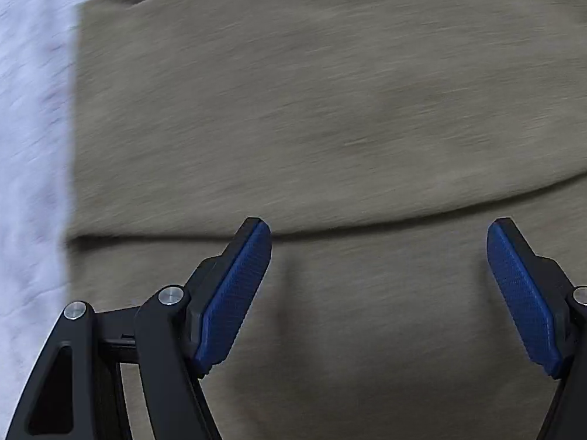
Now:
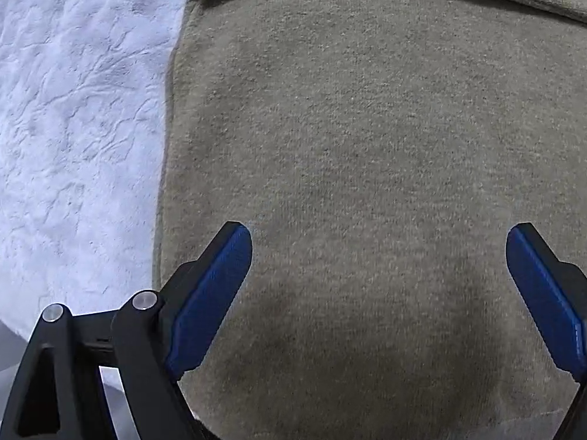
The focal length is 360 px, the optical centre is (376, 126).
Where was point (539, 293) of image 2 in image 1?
on the gripper
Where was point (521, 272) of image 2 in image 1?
on the gripper
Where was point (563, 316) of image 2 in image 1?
on the gripper
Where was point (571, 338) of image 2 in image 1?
on the gripper
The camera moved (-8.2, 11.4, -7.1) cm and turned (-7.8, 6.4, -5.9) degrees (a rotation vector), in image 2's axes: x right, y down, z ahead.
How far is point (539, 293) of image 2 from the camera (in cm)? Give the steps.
Same point in image 1: it moves with the camera, so can't triangulate
Depth ≈ 8.3 cm
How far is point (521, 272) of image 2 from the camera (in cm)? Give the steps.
Same point in image 1: it moves with the camera, so can't triangulate
Depth ≈ 9.7 cm
